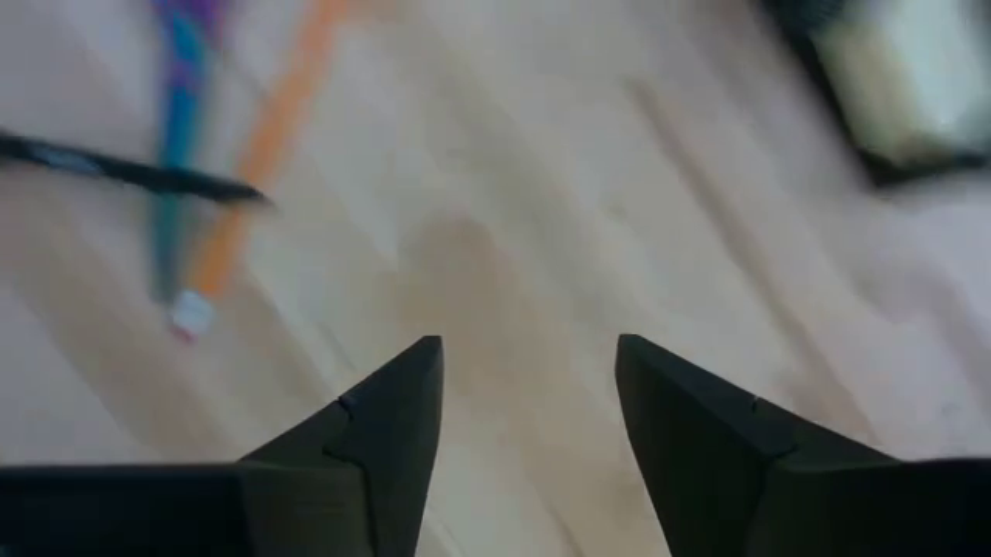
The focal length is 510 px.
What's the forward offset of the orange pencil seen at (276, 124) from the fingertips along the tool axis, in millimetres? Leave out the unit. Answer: 115
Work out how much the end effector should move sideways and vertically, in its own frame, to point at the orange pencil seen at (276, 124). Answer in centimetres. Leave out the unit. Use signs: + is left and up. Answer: (9.9, 4.3)
